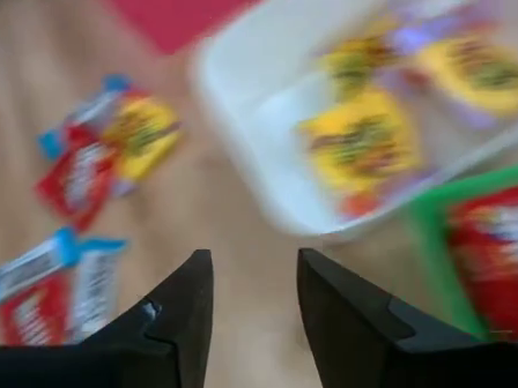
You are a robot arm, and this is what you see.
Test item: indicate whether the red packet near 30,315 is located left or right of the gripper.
For the red packet near 30,315, it's left.

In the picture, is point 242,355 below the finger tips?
Yes.

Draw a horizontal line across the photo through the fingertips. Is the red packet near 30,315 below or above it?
The red packet near 30,315 appears below the fingertips in the photo.

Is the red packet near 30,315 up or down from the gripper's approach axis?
Move the gripper down.

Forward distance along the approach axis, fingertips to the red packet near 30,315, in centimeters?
15.8 centimeters along the approach axis.

